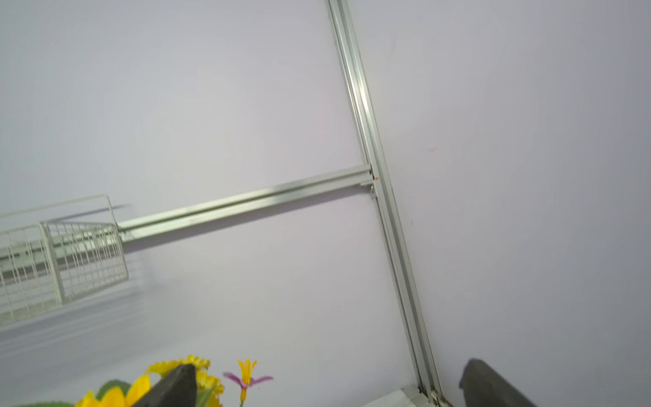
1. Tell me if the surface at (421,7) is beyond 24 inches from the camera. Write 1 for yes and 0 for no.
0
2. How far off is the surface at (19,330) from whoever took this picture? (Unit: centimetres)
about 41.8 centimetres
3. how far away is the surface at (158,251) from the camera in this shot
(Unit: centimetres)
about 46.8 centimetres
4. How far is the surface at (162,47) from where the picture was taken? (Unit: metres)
about 0.490 metres
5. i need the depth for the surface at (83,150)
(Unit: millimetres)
about 449 millimetres
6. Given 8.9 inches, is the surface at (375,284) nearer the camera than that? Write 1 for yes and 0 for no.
0
